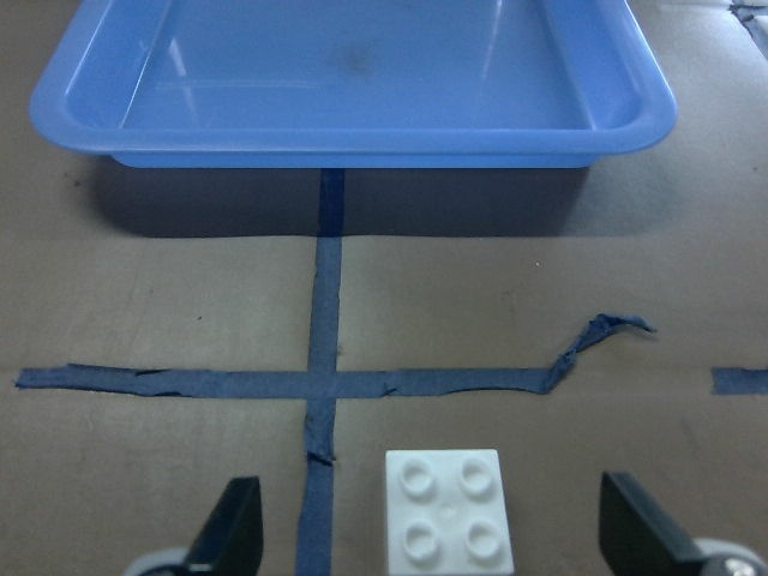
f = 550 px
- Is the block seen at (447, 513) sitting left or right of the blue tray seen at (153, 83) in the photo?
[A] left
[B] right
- B
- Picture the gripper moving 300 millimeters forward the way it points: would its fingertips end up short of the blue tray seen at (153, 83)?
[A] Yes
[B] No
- B
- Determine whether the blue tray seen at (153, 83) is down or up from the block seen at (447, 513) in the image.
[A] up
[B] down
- A
